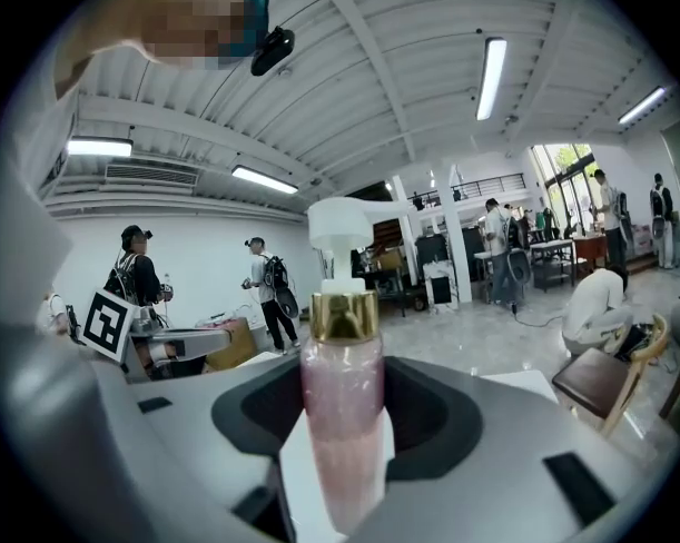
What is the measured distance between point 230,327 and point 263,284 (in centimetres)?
73.6

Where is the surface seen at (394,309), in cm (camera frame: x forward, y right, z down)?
(315.9, 107.2, 76.0)

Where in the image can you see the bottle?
[344, 417]

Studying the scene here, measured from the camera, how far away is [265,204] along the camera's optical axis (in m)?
3.563

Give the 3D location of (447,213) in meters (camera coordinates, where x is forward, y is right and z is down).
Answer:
(2.492, 1.852, -1.016)

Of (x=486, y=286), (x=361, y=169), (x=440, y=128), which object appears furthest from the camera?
(x=361, y=169)

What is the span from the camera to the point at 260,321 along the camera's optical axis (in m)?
2.947

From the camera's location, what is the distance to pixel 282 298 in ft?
7.222

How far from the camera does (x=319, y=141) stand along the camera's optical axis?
2.057m

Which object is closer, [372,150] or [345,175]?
[372,150]

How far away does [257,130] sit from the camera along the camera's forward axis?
5.163 feet

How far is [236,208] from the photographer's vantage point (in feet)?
8.705

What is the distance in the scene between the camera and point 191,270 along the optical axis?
7.427 feet

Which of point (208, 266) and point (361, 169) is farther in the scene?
point (361, 169)

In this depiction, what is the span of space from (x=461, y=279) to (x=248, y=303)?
3.925 meters

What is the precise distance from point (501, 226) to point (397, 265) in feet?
5.913

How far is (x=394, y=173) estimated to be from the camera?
9.437ft

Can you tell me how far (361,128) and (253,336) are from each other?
344.7cm
